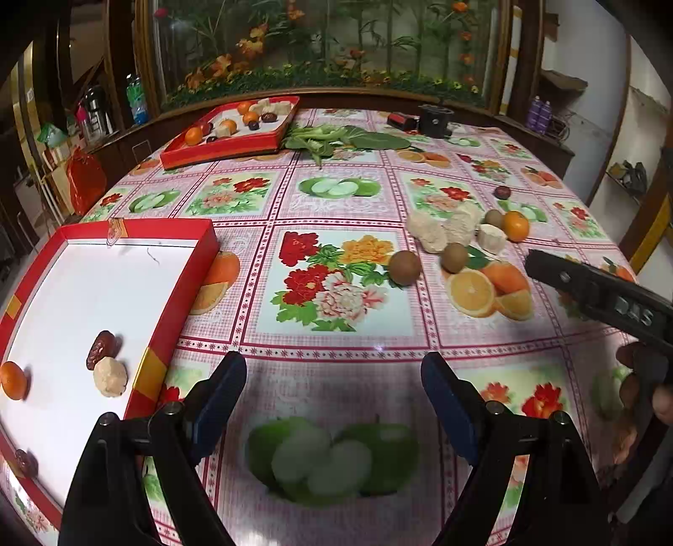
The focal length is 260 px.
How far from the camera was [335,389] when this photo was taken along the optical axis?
0.13 meters

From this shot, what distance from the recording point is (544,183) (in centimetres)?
31.6

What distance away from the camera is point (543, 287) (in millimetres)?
181

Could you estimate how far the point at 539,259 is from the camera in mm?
120

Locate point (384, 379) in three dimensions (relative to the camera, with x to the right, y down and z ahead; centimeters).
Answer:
(2.8, 5.3, 13.5)

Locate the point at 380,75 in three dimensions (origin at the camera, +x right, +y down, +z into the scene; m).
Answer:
(0.227, -1.003, 0.930)

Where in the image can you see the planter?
(324, 42)

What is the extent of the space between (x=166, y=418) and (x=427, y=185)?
314mm

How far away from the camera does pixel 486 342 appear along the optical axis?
14.9 centimetres

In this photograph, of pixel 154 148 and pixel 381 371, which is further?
pixel 154 148

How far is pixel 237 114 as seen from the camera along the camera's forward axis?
48.4cm

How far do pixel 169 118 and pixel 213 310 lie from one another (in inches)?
53.98

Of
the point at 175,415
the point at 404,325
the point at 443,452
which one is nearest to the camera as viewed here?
the point at 175,415

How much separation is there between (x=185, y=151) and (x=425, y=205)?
0.34 metres

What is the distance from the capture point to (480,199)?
0.27m

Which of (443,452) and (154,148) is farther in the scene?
(154,148)

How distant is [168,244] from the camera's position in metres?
0.20

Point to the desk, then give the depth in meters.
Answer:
(345, 202), 0.244 meters

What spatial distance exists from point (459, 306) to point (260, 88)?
129.8 centimetres
